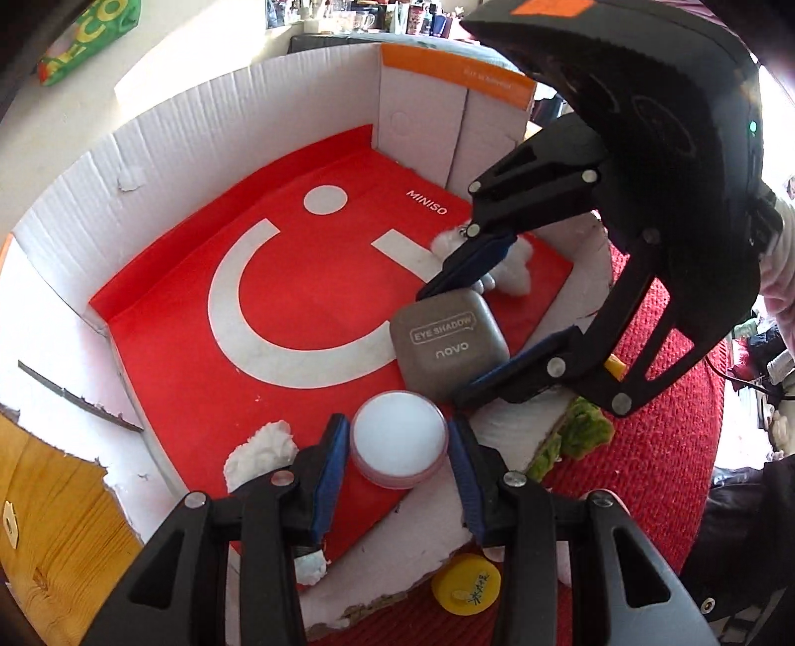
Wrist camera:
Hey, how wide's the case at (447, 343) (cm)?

4.7 cm

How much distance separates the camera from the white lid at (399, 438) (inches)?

4.7 in

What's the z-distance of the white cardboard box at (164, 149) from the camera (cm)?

11.1 cm

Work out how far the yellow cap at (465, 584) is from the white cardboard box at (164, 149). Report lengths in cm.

26.5 cm

